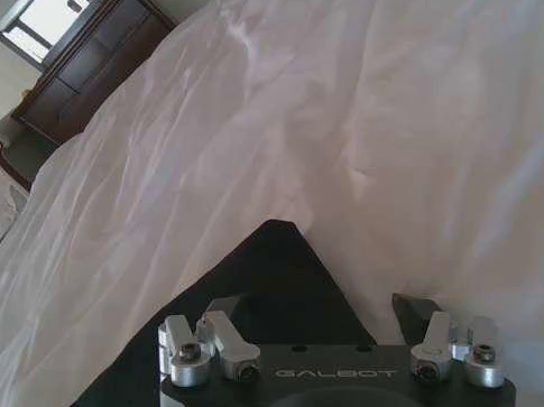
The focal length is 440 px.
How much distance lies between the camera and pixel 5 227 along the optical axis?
298.1 cm

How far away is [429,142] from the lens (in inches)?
9.93

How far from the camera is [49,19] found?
300.9cm

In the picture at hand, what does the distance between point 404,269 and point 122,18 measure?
292.3 cm

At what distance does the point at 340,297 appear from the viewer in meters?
0.22

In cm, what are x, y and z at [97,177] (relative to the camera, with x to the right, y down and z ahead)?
(-31.6, -4.7, 81.7)

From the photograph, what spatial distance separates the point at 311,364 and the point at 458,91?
0.20 metres

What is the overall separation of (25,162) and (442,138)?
3108 mm

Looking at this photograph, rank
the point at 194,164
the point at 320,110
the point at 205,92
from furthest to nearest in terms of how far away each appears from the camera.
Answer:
the point at 205,92
the point at 194,164
the point at 320,110

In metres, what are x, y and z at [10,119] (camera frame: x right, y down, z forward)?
(-1.631, -0.527, 2.841)

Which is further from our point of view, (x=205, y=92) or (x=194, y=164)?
(x=205, y=92)

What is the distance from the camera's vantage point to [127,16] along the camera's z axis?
8.919 ft

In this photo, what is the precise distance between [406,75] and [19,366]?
45.5cm

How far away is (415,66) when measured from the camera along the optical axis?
29.9 cm

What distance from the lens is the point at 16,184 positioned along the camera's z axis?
9.126ft

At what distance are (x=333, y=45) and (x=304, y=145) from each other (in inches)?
4.55

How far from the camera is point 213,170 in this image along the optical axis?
1.464 ft

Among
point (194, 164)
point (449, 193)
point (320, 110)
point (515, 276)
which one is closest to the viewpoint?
point (515, 276)

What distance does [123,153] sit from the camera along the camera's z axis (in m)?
0.79

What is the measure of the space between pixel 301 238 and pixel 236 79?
1.284ft

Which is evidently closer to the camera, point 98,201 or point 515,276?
point 515,276

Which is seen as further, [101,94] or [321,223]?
[101,94]

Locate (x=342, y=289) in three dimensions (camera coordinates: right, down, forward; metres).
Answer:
(0.039, 0.048, 0.239)
